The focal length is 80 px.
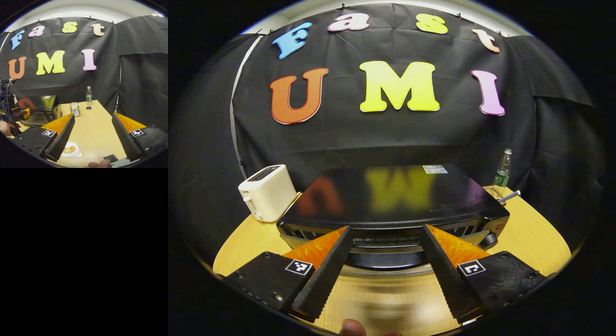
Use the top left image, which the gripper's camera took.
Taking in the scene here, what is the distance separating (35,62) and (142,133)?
102.8 cm

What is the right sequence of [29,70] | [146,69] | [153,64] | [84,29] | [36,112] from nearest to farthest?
[36,112] → [153,64] → [146,69] → [29,70] → [84,29]

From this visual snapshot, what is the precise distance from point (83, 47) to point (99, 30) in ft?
1.592

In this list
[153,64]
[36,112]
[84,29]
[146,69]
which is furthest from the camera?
[84,29]

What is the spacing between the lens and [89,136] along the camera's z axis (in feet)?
1.135

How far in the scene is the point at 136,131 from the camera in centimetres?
5.4

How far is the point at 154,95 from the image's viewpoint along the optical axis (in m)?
0.493

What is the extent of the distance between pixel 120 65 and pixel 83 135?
108.5 centimetres

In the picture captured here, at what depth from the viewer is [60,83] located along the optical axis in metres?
0.862

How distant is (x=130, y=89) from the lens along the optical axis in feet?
2.729

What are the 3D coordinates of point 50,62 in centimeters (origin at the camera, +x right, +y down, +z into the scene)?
(-41.1, -28.7, 80.4)

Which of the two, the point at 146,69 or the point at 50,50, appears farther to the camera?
the point at 50,50

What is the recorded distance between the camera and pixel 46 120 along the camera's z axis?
1.194 feet

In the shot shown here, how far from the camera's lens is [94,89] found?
96.3 centimetres

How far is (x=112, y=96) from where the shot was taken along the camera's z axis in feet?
3.420

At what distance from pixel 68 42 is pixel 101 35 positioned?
0.517 metres

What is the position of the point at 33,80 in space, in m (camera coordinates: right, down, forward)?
(-0.616, -0.047, 0.767)

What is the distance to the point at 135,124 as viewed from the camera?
75 mm

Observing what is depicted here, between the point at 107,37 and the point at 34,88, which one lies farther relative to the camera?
the point at 107,37

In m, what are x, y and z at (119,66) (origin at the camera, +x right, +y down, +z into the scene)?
(0.504, -0.298, 0.996)

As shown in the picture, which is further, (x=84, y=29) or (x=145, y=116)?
(x=84, y=29)

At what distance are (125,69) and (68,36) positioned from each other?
3.044ft

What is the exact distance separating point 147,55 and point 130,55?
0.842ft
